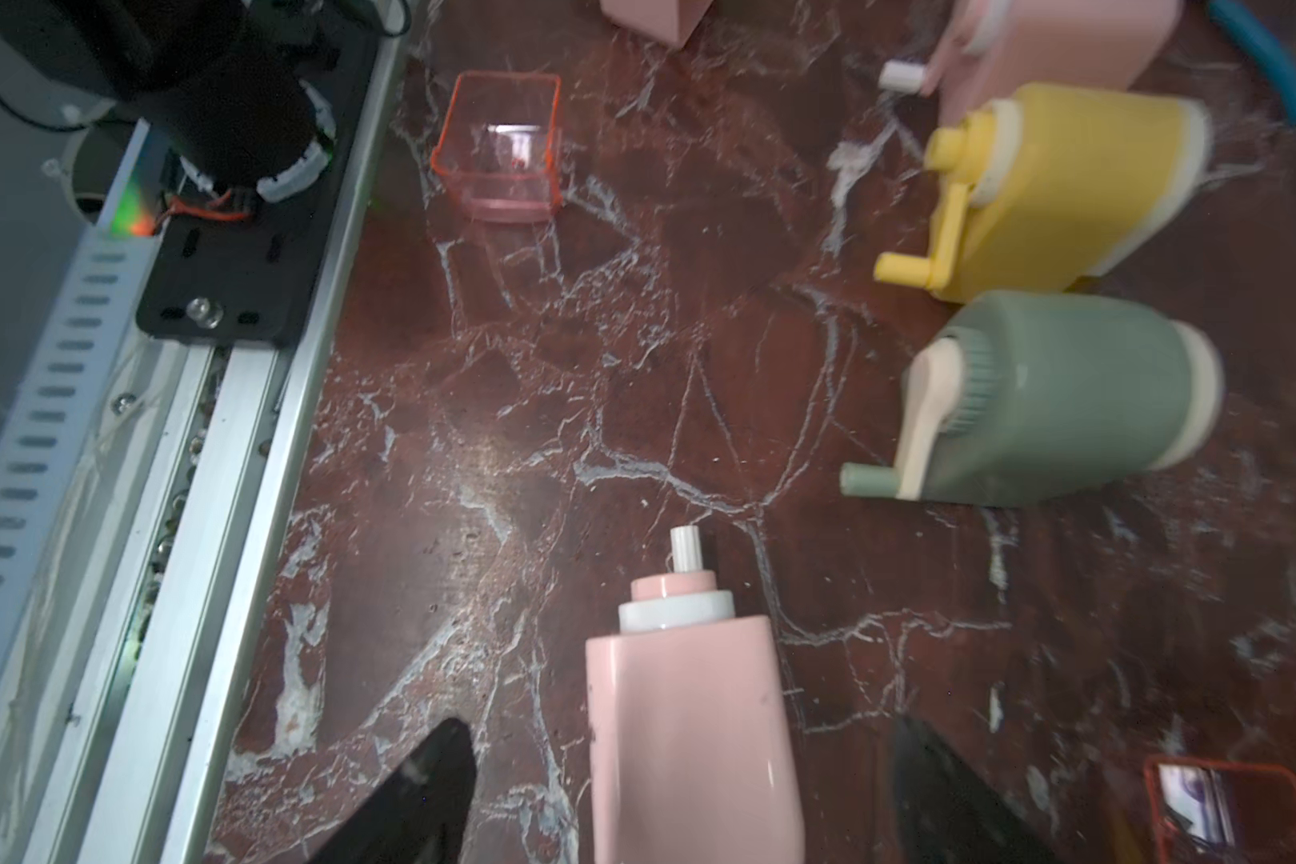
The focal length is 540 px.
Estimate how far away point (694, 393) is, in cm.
24.9
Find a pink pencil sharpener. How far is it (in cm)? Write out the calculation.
Location: (691, 754)
Opposite edges: (590, 735), (786, 710)
Size in pixels = sqrt((786 - 590)**2 + (735 - 710)**2) = 198 px
Real size ~ 5.2 cm
Depth = focal length * real size / size in pixels = 540 * 5.2 / 198 = 14.2 cm
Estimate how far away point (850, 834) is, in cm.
20.1
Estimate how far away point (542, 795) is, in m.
0.205
